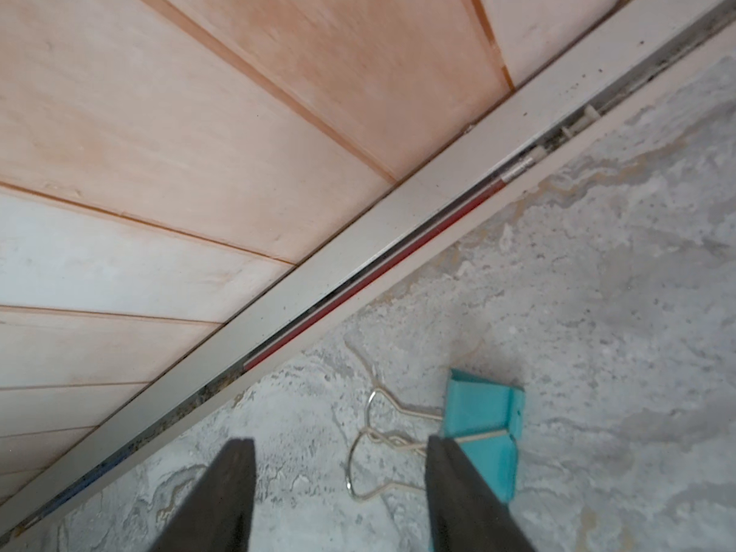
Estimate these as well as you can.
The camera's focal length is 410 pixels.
From the camera's view, which side of the teal clip located at [481, 422] should you push, left or right, to slide it away from the wall rail located at [352, 251]?

left

An arrow drawn on the photo from the teal clip located at [481, 422] to the wall rail located at [352, 251] points which way horizontally, right or left?

left

Taking the top-left corner as the origin, which would have the minimum y pixel coordinate, the teal clip located at [481, 422] or the wall rail located at [352, 251]?

the wall rail

Starting at the camera, which would the arm touch after the shorter straight move, the teal clip located at [481, 422] or the wall rail located at [352, 251]?

the teal clip

